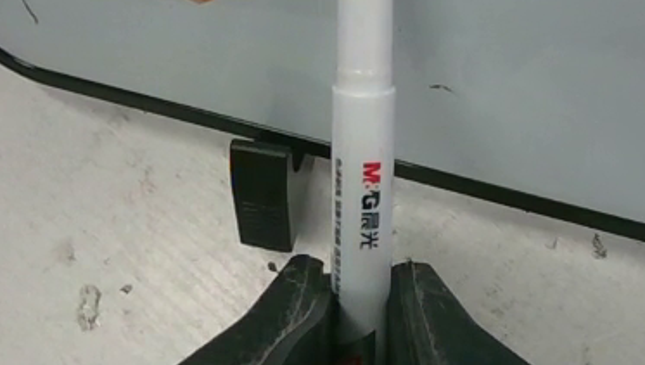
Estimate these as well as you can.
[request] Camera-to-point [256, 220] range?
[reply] 17.4 centimetres.
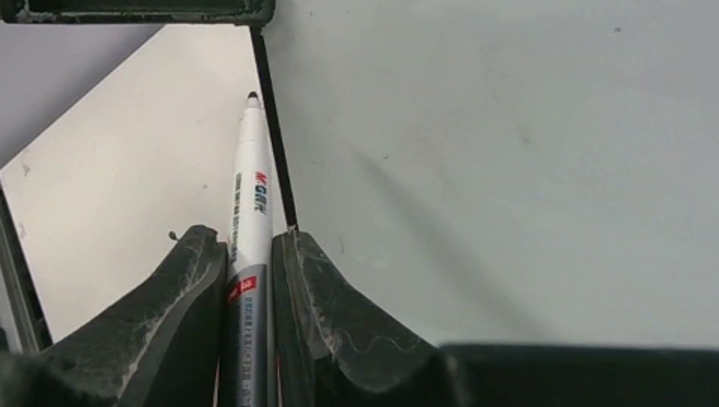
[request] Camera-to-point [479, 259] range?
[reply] 23.2 centimetres.
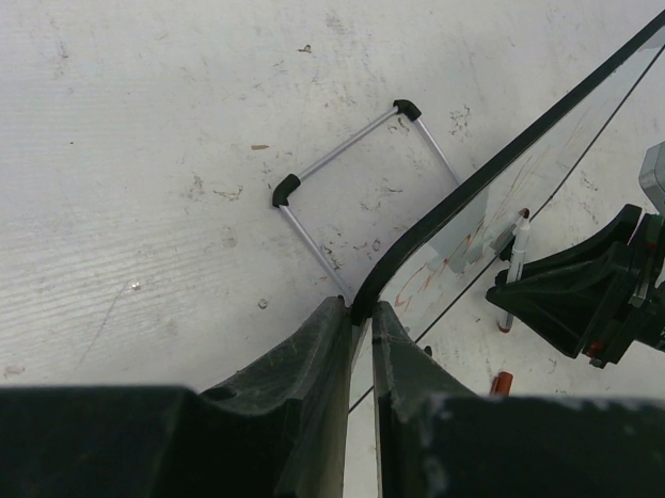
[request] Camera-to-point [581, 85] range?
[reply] 17.3 centimetres.
